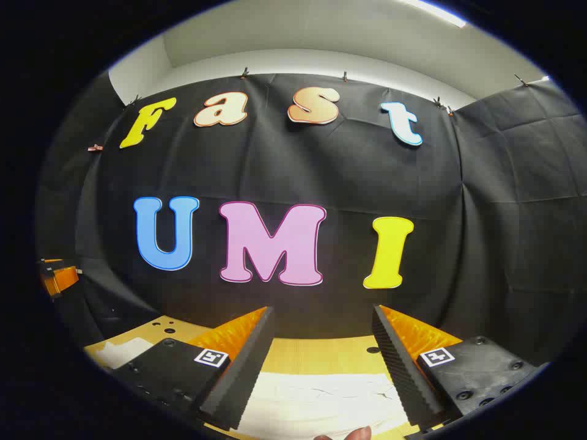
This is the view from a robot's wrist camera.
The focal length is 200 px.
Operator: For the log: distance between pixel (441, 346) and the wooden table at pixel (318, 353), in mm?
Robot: 714
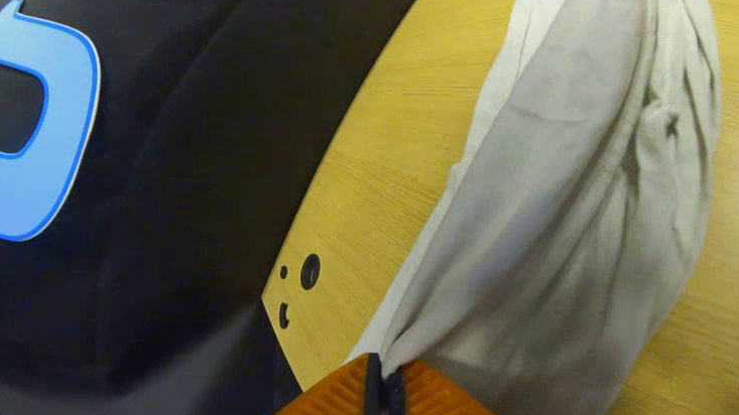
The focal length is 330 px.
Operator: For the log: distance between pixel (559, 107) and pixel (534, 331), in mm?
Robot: 148
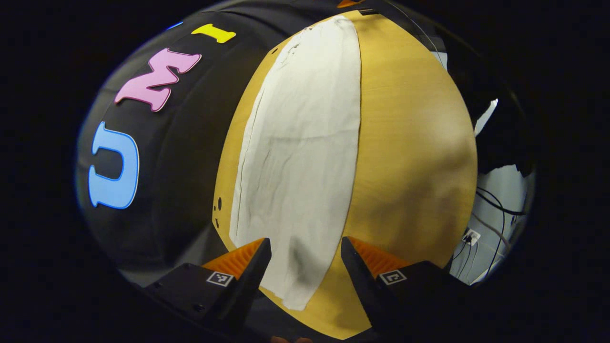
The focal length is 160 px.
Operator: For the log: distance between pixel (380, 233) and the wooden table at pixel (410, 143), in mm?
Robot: 92
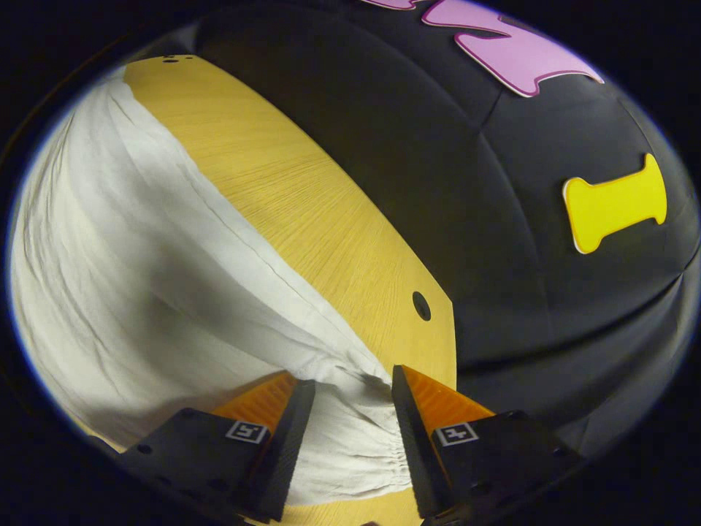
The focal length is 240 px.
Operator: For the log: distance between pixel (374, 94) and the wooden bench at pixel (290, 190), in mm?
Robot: 227
